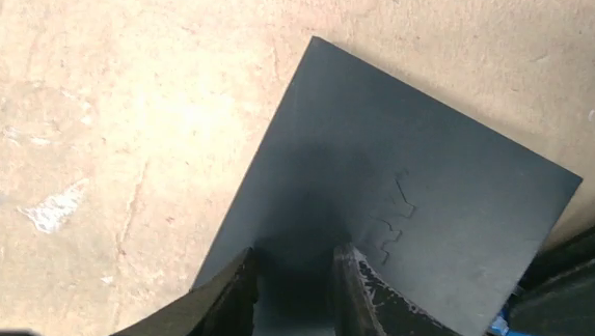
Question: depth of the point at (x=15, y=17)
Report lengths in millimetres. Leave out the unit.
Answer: 169

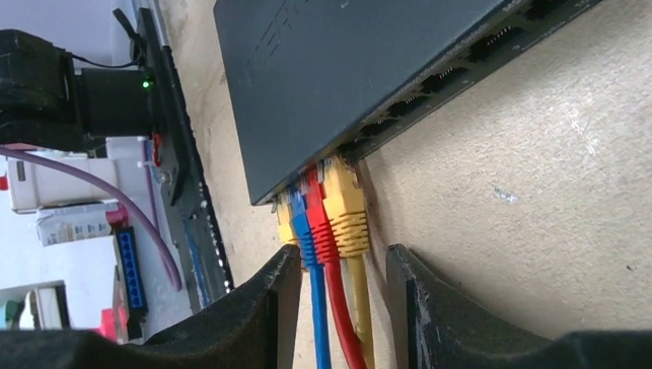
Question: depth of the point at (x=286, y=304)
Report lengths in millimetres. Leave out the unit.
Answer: 108

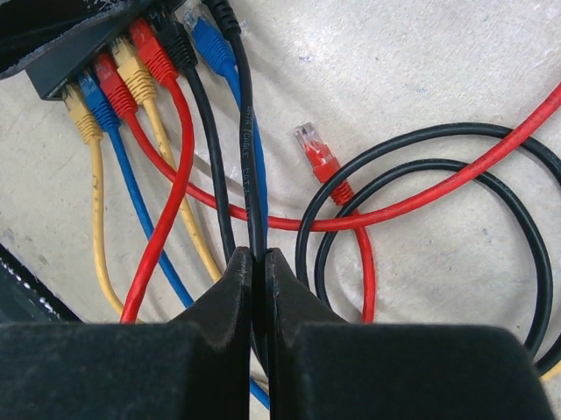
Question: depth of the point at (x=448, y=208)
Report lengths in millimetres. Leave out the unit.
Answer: 182

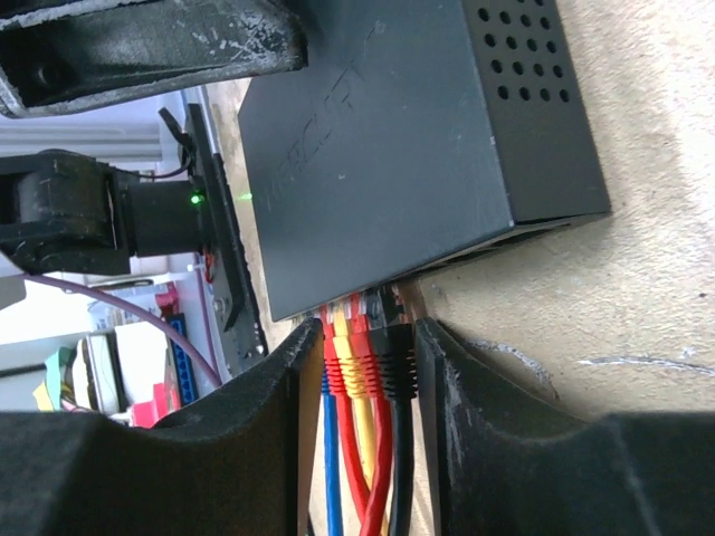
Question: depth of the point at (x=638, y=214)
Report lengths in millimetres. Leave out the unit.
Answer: 85

